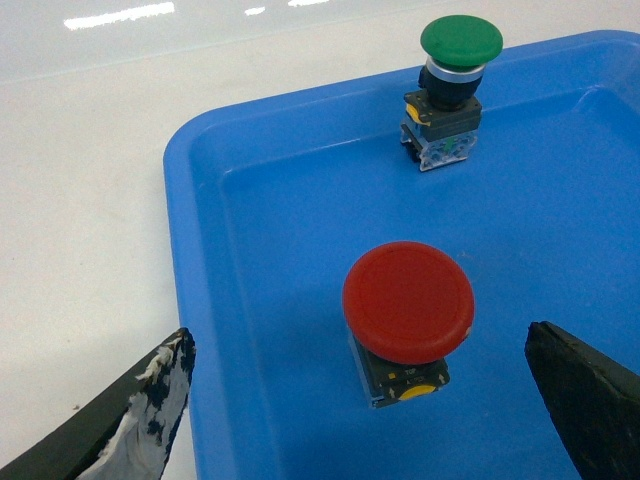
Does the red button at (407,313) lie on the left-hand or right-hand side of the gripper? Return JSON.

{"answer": "right"}

